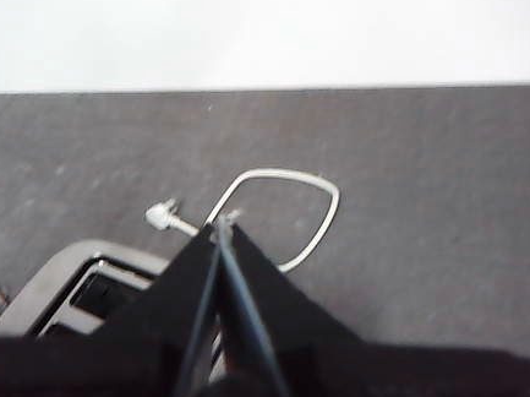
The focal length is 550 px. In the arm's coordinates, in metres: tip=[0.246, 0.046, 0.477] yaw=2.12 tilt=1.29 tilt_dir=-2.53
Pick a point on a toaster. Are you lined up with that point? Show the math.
Toaster: pixel (93, 281)
Going straight down, the gripper lands: below the image
Error right in the image ≈ -0.177 m
Error up in the image ≈ 0.215 m
Image right, in the arm's axes = (cos(yaw), sin(yaw)) = (cos(2.12), sin(2.12)) = (-0.522, 0.853)
Image up, in the arm's axes = (-sin(yaw), cos(yaw)) = (-0.853, -0.522)
Move = error right · image right + error up · image up = -0.177 · (-0.522, 0.853) + 0.215 · (-0.853, -0.522) = (-0.091, -0.263) m
Target = tip + move = (0.246, 0.046) + (-0.091, -0.263) = (0.155, -0.217) m
Length of the move = √((-0.091)² + (-0.263)²) = 0.278 m
Lined up (within 0.02 m)? 0.278 ≥ 0.02, so no
